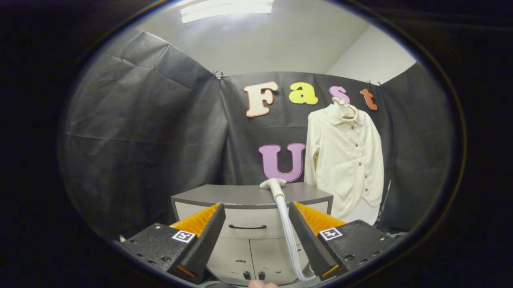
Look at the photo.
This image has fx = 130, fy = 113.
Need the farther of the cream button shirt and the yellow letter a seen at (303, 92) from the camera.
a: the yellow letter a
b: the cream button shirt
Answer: a
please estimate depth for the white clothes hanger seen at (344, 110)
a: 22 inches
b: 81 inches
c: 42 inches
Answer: a
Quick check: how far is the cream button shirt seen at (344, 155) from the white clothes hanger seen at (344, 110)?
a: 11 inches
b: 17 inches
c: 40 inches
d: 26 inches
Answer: a
